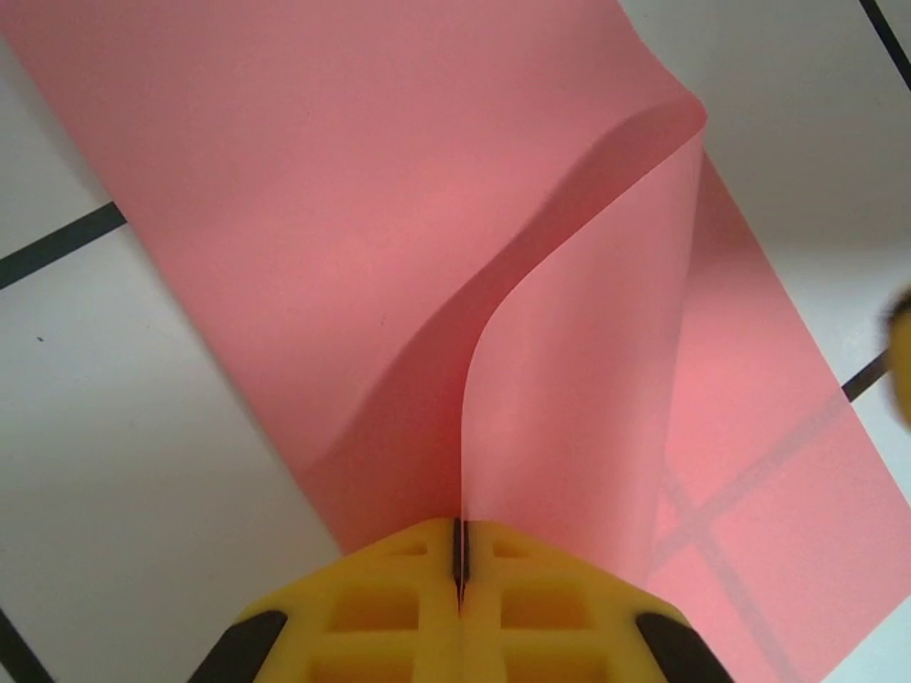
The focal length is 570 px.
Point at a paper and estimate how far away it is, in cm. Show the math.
Location: (416, 209)
Edge pixels: (266, 431), (701, 147)
Apparent size = √((701 − 266)² + (431 − 147)²) = 520 px
Actual size ≈ 9.8 cm
Depth = focal length × actual size ÷ apparent size = 570 × 9.8 ÷ 520 = 10.7 cm
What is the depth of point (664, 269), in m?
0.107
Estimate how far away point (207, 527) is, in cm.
8.8
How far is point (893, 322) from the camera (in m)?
0.067
